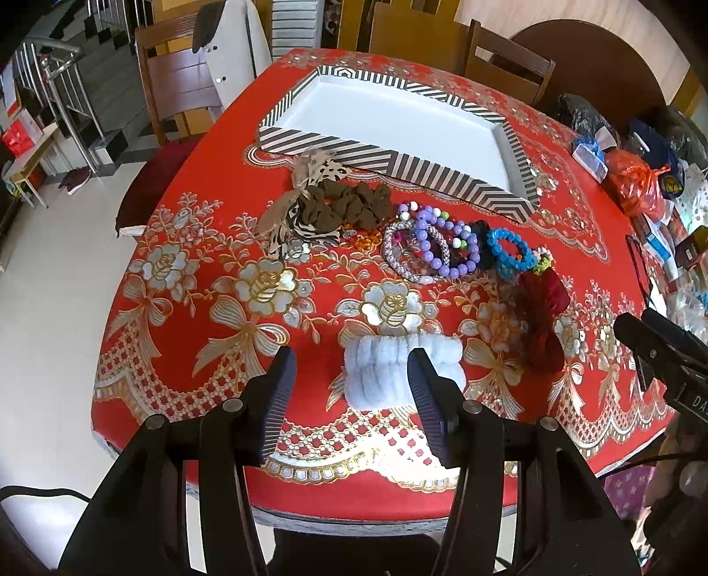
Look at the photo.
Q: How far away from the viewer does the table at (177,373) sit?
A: Around 0.170m.
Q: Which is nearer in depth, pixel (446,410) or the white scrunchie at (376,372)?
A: Pixel (446,410).
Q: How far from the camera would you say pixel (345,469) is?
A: Around 0.160m.
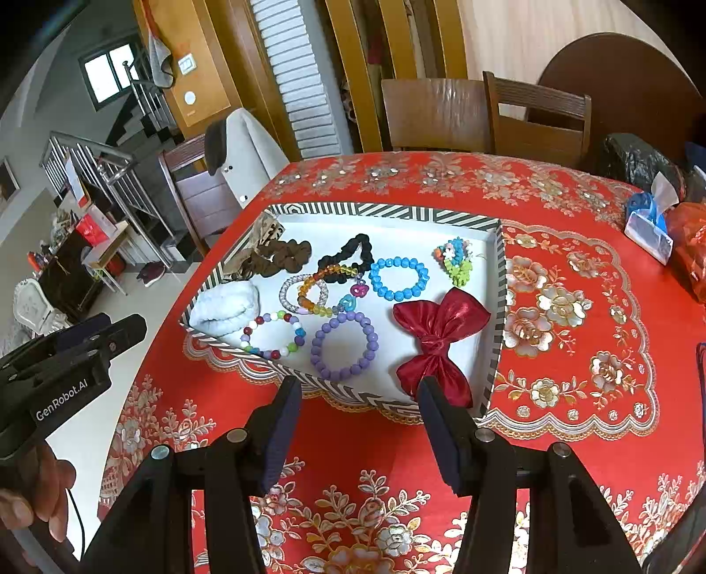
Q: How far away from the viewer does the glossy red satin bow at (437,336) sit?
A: Around 0.218m.
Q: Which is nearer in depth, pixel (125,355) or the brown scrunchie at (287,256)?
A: The brown scrunchie at (287,256).
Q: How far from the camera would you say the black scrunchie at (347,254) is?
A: Around 0.318m.
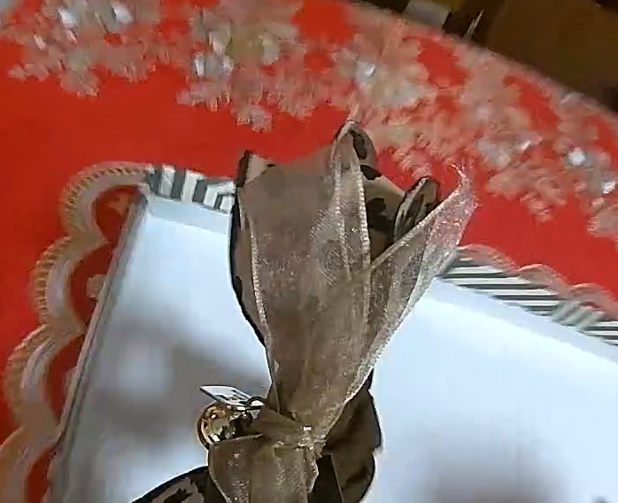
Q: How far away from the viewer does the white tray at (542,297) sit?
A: Around 0.266m.
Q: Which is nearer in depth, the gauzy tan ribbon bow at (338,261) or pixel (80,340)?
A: The gauzy tan ribbon bow at (338,261).
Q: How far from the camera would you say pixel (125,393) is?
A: Around 0.198m.
